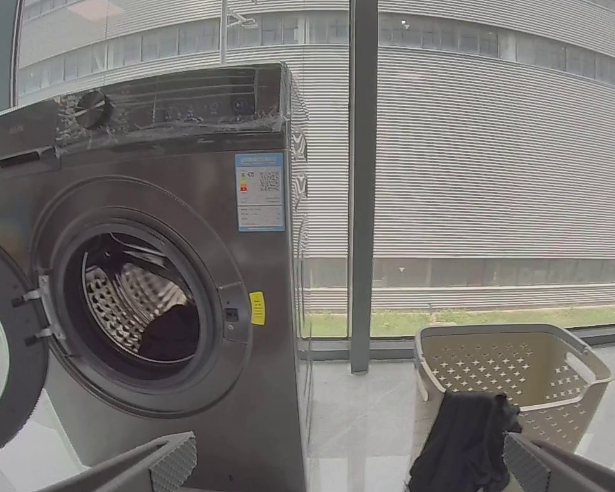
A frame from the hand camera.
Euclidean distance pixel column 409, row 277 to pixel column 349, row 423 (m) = 0.55
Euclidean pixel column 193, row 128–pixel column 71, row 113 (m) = 0.23
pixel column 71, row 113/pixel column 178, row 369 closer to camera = pixel column 71, row 113
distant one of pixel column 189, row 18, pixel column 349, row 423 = pixel column 189, row 18
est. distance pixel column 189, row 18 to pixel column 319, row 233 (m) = 0.89
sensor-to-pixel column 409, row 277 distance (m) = 1.14
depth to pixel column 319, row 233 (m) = 1.12
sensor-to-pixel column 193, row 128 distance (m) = 0.44
